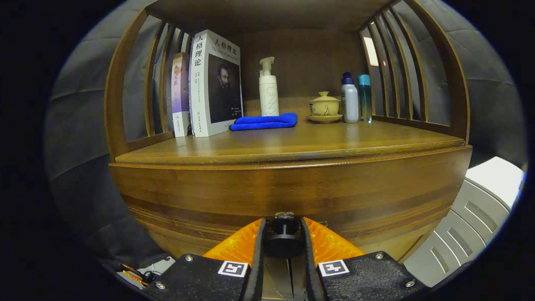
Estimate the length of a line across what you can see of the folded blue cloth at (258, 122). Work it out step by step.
Real size ≈ 14.3 cm
Opposite edges: (231, 125), (297, 119)
Size in pixels = √((297 − 231)² + (125 − 119)²) = 66 px
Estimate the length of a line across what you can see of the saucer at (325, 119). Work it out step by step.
Real size ≈ 7.6 cm
Opposite edges: (309, 119), (341, 118)
Size in pixels = √((341 − 309)² + (119 − 118)²) = 32 px
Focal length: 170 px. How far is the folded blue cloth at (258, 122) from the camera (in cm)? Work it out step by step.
Distance from the camera = focal length × real size ÷ size in pixels = 170 × 14.3 ÷ 66 = 36.8 cm
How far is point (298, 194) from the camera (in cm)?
15.1
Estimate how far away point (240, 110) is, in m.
0.42
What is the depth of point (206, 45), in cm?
24.9
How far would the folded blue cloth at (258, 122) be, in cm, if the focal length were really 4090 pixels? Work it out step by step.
Distance from the camera = focal length × real size ÷ size in pixels = 4090 × 14.3 ÷ 66 = 886.2 cm
